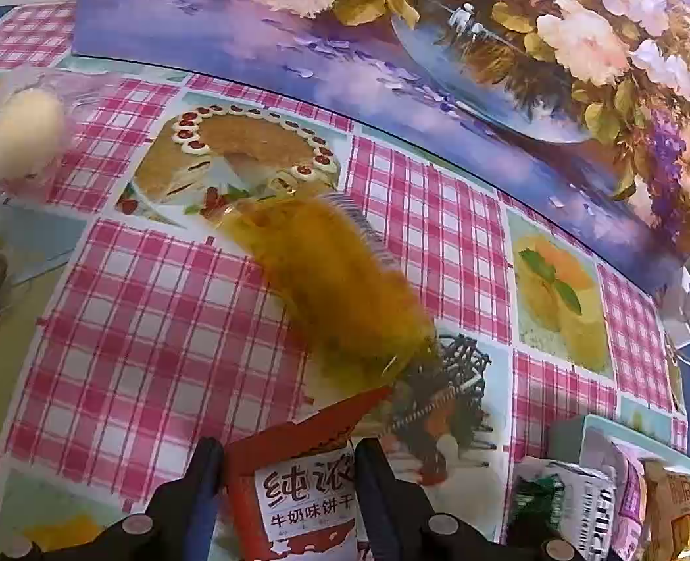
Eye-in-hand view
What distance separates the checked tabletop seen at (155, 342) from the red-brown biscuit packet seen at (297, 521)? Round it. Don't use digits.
four inches
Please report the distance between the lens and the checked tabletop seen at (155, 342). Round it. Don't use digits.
six inches
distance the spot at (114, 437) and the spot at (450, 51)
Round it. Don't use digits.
twelve inches
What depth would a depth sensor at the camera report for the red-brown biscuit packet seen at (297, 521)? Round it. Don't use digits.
four inches
